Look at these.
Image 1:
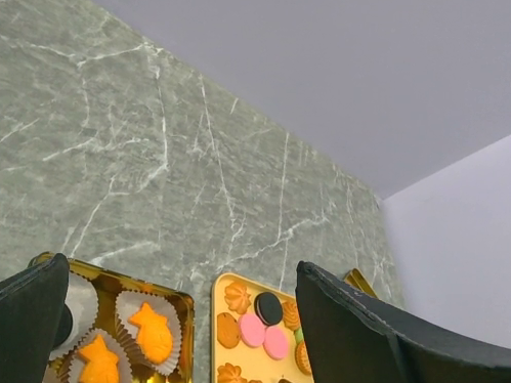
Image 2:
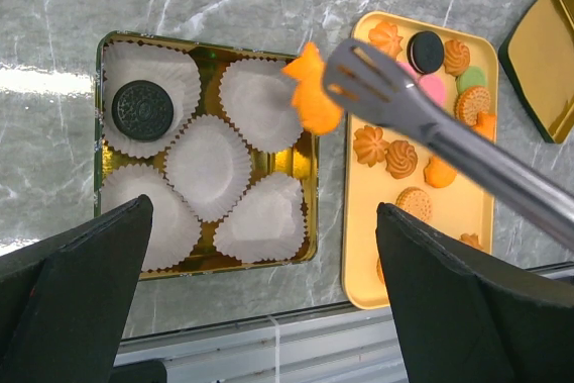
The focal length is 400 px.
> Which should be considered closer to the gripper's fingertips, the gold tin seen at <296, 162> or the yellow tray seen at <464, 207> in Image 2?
gold tin
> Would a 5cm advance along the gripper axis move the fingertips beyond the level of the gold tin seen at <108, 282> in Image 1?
No.
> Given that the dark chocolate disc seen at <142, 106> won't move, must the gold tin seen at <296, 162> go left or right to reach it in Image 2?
left
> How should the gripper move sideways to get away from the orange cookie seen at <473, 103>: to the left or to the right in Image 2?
left
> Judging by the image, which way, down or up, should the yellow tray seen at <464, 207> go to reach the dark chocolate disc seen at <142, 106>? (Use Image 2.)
up
